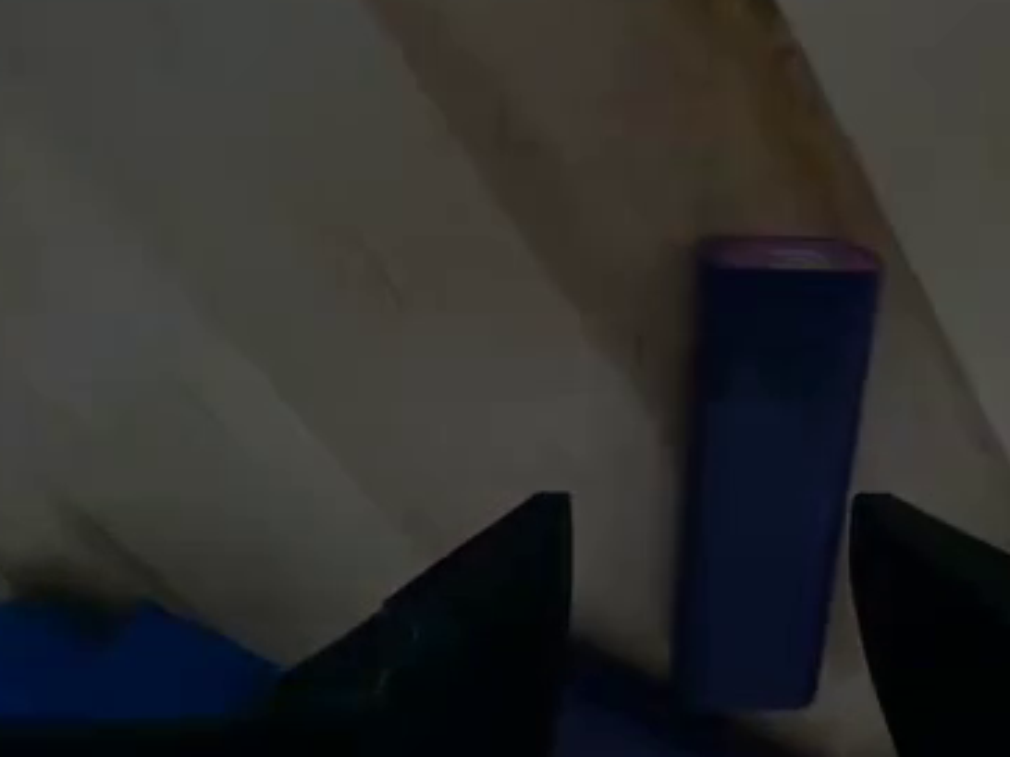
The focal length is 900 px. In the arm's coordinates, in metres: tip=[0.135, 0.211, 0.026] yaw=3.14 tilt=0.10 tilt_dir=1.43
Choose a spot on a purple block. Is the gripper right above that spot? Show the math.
Purple block: pixel (769, 464)
Where the gripper would land: (707, 433)
Gap right in the picture ≈ 0.009 m
Gap up in the picture ≈ -0.005 m
Picture right, in the arm's axes = (cos(yaw), sin(yaw)) = (cos(3.14), sin(3.14)) = (-1.000, 0.002)
Picture up, in the arm's axes = (-sin(yaw), cos(yaw)) = (-0.002, -1.000)
Move = gap right × picture right + gap up × picture up = 0.009 × (-1.000, 0.002) + (-0.005) × (-0.002, -1.000) = (-0.009, 0.005) m
New position = tip + move = (0.135, 0.211) + (-0.009, 0.005) = (0.126, 0.216) m
Length of the move = √((-0.009)² + 0.005²) = 0.010 m
Lined up (within 0.02 m)? 0.010 < 0.02, so yes
